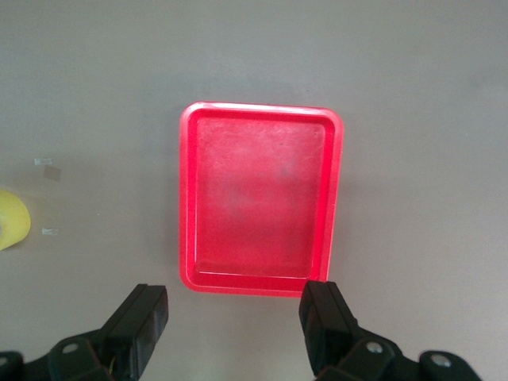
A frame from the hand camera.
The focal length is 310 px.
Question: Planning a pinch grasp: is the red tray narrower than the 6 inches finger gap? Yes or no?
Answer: No.

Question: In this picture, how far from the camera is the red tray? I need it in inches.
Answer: Approx. 21.2 inches.

